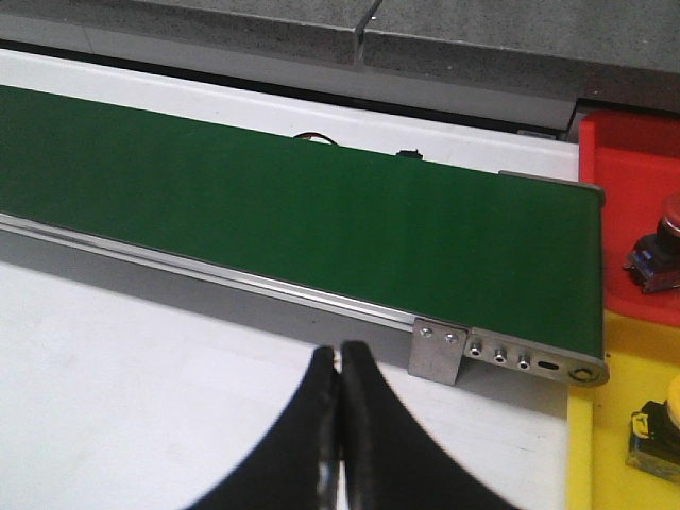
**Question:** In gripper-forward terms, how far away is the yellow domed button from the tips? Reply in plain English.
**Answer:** 14.3 centimetres or so.

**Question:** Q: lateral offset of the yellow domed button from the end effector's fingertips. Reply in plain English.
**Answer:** Probably 17.9 centimetres right.

